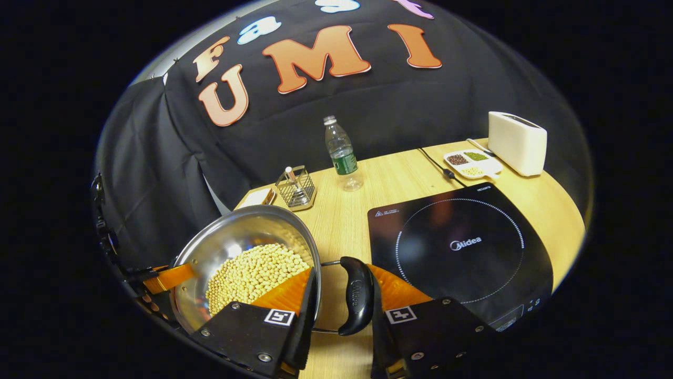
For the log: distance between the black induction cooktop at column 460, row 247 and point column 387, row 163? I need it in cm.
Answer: 40.3
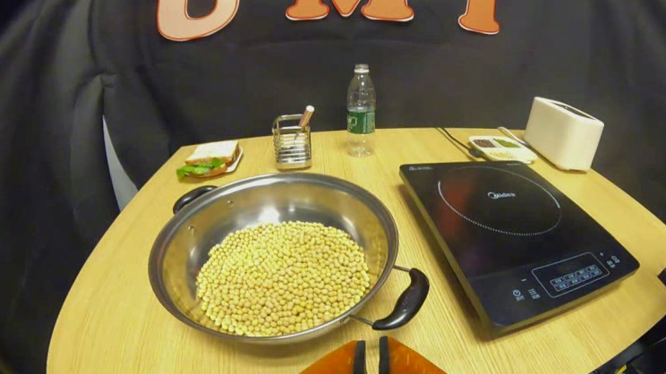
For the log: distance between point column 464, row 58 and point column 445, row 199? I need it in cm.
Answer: 59.4
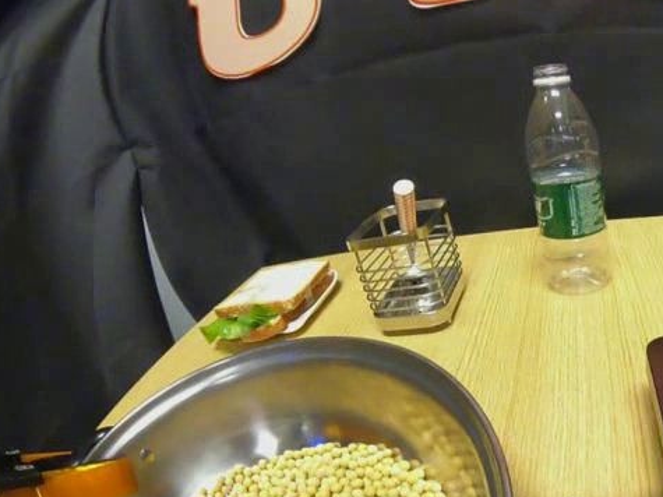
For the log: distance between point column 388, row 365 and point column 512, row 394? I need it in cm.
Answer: 9.5
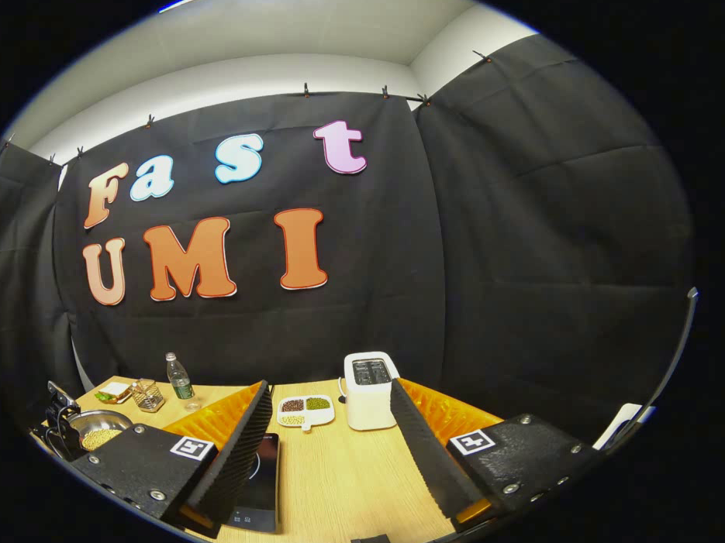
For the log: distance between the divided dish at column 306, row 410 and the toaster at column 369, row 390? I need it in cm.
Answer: 23.3
